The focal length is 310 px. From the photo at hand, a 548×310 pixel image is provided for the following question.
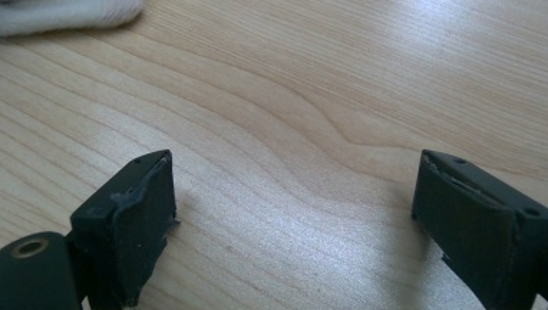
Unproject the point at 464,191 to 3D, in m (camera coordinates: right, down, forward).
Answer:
(0.043, 0.008, 0.070)

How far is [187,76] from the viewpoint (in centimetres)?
13.1

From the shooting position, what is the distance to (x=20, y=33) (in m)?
0.140

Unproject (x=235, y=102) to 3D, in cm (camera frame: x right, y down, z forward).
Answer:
(-1.5, -2.1, 12.6)

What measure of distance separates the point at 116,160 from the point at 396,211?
0.101 m

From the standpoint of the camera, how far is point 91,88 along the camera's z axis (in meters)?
0.127

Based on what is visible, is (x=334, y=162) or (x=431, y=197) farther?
(x=334, y=162)

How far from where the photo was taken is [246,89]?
0.129 m

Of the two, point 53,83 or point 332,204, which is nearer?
point 332,204

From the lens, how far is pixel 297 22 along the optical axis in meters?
0.148

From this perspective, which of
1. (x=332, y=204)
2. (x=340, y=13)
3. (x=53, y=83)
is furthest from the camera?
(x=340, y=13)

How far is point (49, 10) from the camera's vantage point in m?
0.140

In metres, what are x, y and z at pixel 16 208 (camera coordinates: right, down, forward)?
(-0.087, 0.018, 0.103)

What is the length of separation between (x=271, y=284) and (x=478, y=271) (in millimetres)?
55

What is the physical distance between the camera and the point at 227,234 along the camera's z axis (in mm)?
102

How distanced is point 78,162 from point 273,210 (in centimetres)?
7.3

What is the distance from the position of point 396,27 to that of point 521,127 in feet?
0.219

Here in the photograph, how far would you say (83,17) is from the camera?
141 mm

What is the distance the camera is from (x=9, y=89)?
0.414ft

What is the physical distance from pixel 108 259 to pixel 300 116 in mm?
84

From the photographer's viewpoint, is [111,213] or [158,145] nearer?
[111,213]

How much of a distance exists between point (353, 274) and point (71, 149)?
4.29 inches

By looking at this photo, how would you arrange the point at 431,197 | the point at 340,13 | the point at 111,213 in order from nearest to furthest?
1. the point at 111,213
2. the point at 431,197
3. the point at 340,13
